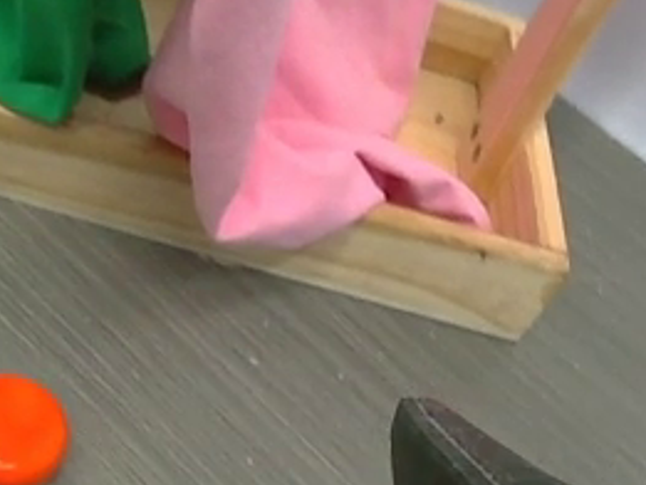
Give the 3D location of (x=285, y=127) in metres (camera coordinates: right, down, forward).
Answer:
(-0.018, -0.053, 0.456)

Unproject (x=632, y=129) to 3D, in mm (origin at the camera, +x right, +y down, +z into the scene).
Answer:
(210, -76, 704)

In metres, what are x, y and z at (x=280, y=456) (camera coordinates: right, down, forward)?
(-0.018, 0.091, 0.411)

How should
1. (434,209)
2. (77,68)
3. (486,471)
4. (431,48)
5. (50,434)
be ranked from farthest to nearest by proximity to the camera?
(431,48)
(434,209)
(77,68)
(50,434)
(486,471)

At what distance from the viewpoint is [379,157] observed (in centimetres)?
46.4

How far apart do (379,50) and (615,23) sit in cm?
23.0

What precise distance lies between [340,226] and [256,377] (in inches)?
3.08

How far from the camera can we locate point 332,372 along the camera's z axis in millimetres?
454

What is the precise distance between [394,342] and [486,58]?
0.802ft

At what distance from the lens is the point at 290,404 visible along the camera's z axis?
0.432m

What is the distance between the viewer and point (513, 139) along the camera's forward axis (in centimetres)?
54.3

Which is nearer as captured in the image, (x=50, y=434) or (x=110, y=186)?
(x=50, y=434)

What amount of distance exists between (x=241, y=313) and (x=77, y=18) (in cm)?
15.6

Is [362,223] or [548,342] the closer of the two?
[362,223]

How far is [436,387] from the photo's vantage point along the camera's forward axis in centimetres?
47.1

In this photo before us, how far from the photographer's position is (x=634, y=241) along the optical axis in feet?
2.005

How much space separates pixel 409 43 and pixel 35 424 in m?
0.309

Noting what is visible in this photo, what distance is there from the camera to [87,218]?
0.465 meters

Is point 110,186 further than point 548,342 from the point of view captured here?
No

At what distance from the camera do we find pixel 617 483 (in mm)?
467

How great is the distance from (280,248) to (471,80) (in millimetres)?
244

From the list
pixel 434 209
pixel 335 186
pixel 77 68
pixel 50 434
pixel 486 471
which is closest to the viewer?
pixel 486 471

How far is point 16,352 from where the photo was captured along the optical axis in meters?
0.399
